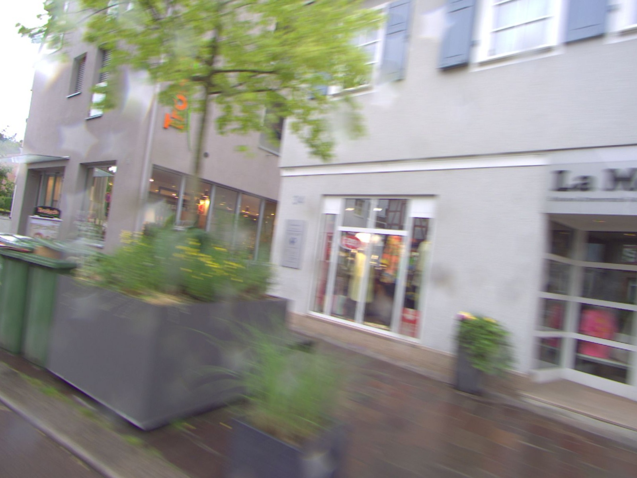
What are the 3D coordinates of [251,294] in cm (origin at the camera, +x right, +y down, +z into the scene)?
(-64, 50, 374)

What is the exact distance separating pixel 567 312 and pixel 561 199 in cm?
214

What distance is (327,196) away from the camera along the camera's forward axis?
289 inches

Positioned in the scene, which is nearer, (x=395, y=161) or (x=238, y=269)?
(x=238, y=269)

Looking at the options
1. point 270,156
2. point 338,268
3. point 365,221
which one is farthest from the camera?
point 270,156

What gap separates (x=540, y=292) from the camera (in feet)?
15.8

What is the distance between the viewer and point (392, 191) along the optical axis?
631 centimetres

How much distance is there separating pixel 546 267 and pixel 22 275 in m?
5.94

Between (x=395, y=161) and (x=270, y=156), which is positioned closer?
(x=395, y=161)

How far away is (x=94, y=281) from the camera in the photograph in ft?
11.4

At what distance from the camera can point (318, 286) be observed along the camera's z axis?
7.46 m

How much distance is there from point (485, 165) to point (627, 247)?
9.01 metres

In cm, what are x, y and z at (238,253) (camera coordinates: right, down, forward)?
(-77, 13, 382)

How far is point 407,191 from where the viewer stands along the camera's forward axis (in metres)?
6.10

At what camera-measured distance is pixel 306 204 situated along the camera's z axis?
759 cm

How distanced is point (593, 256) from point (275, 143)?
11.2 meters

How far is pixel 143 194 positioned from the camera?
10.9 m

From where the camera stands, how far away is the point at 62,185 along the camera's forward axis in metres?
15.3

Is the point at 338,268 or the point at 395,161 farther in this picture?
the point at 338,268

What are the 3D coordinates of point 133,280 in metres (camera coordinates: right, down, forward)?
(-1.49, 0.33, 3.22)

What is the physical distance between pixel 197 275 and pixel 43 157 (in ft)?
50.7

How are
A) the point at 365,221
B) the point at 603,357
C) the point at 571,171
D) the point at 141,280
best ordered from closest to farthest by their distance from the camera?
1. the point at 141,280
2. the point at 571,171
3. the point at 603,357
4. the point at 365,221

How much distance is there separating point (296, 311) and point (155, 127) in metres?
6.94
